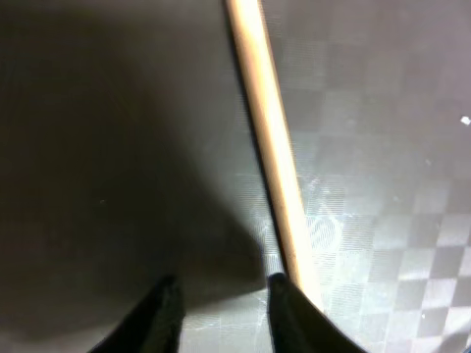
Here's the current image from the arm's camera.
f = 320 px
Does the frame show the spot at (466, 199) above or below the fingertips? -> The spot at (466, 199) appears above the fingertips in the frame.
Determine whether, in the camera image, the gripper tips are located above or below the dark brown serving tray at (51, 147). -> In the camera image, the gripper tips are below the dark brown serving tray at (51, 147).
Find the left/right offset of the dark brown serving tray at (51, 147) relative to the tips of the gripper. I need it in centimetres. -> 4.2 cm to the left, roughly.
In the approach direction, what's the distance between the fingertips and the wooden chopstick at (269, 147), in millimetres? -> 12 mm along the approach axis.
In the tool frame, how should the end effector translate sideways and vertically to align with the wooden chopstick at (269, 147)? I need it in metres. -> It's 0.014 m to the right and 0.041 m up in the gripper's frame.
